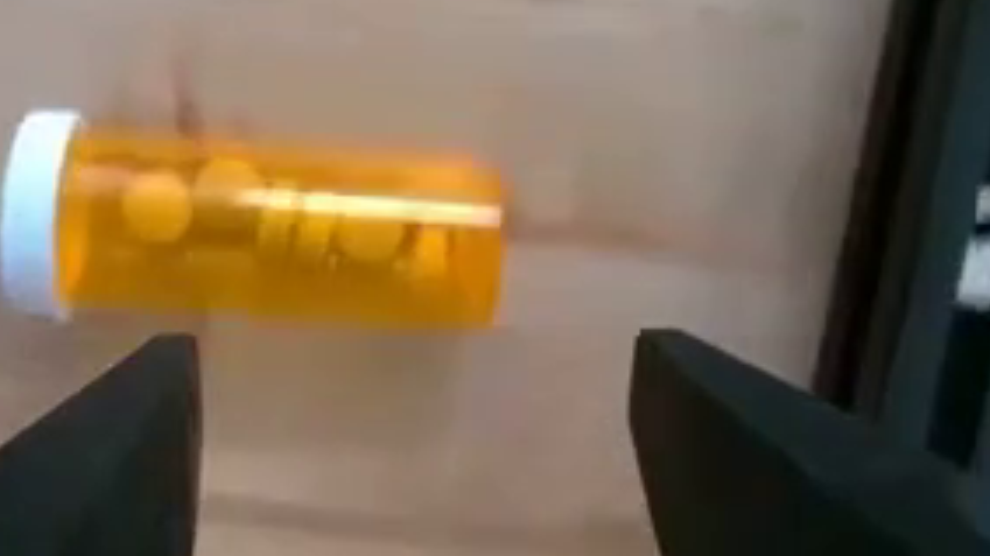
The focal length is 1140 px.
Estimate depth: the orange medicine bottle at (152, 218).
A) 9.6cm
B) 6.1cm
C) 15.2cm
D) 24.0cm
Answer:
C
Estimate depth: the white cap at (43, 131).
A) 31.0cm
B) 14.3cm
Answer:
B
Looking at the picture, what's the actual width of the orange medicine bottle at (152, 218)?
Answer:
2.3cm
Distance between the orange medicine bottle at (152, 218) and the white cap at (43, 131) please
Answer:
1.9cm
